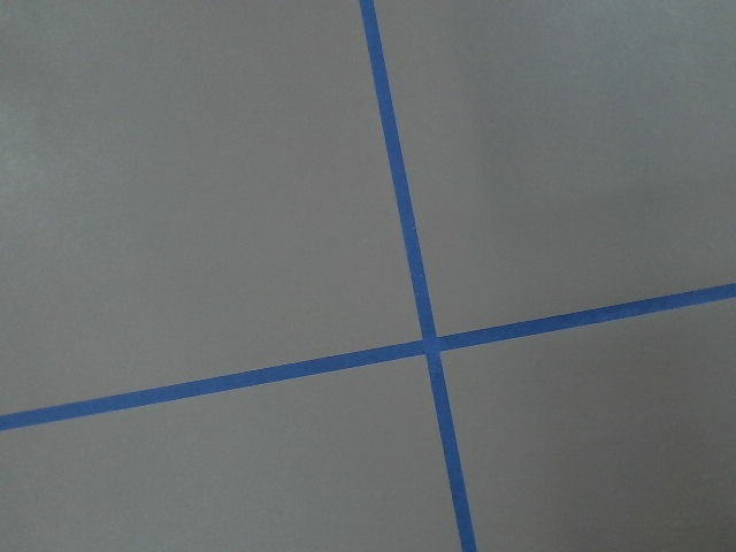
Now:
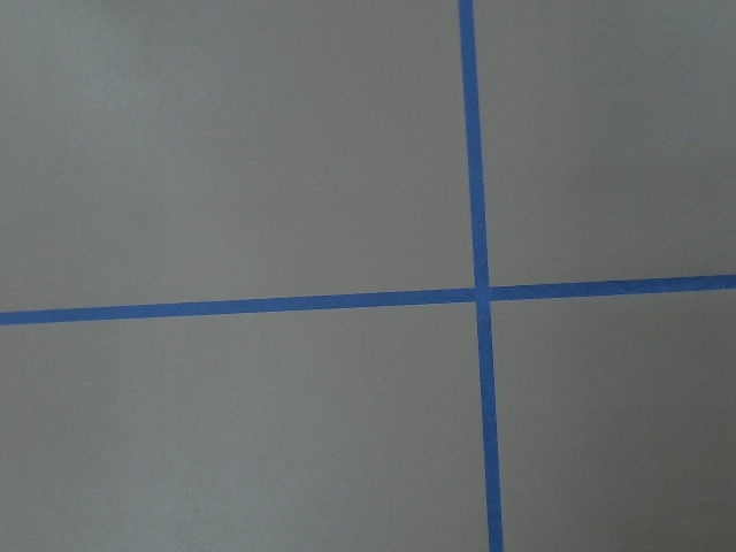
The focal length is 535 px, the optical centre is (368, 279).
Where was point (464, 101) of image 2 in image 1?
[387, 155]
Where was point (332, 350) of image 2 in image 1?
[281, 426]
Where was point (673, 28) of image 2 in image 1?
[574, 71]
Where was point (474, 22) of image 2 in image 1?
[388, 78]
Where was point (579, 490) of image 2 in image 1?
[555, 537]
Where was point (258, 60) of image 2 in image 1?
[170, 129]
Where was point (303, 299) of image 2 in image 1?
[243, 375]
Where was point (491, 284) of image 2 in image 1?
[438, 334]
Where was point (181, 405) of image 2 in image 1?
[114, 514]
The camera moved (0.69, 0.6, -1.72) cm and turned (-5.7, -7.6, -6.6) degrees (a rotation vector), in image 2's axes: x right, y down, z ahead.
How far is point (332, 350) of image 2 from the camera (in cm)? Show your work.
In image 1: (281, 426)
Lens distortion: small
With the camera's turn undone = (281, 426) rotated by (5.7, 7.6, 6.6) degrees = (341, 362)
Disparity in y = 362 − 350 = 12 px
Pixels from centre = 362 − 279 = 83 px
Depth = (focal length × move down − pixels from centre × move ahead) ÷ disparity = (535 × 0.6 − 83 × (-1.72)) ÷ 12 = (321 − (-142.76)) ÷ 12 = 463.76 ÷ 12 = 38.6 cm
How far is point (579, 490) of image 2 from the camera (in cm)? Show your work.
In image 1: (555, 537)
Lens distortion: small
With the camera's turn undone = (555, 537) rotated by (5.7, 7.6, 6.6) degrees = (599, 509)
Disparity in x = 599 − 579 = 20 px
Pixels from centre = 599 − 368 = 231 px
Depth = (focal length × move right − pixels from centre × move ahead) ÷ disparity = (535 × 0.69 − 231 × (-1.72)) ÷ 20 = (369.15 − (-397.32)) ÷ 20 = 766.47 ÷ 20 = 38.3 cm
